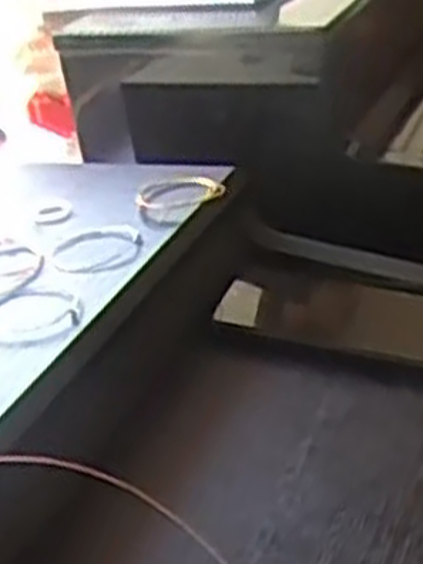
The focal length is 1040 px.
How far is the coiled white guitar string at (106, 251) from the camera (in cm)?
60.8
